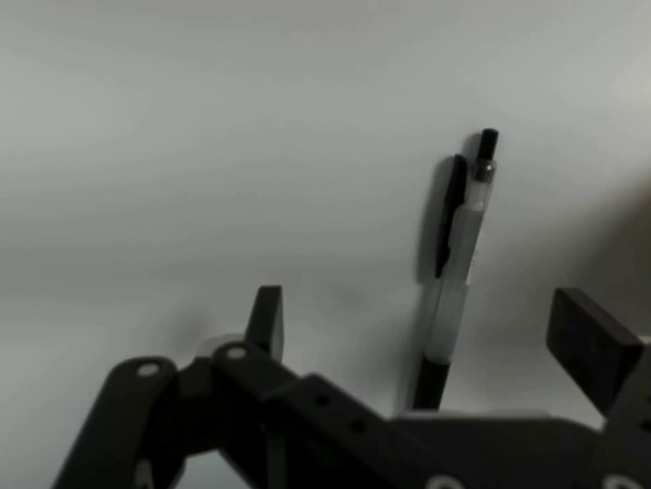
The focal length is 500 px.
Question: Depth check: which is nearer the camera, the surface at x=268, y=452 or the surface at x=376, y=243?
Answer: surface at x=268, y=452

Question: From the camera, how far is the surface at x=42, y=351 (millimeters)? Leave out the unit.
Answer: 191

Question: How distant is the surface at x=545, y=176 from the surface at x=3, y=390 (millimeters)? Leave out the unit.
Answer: 222

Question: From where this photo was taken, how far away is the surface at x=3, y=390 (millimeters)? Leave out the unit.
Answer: 195

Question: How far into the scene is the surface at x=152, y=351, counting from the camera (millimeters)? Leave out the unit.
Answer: 194

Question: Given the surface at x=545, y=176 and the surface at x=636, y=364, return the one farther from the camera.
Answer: surface at x=545, y=176

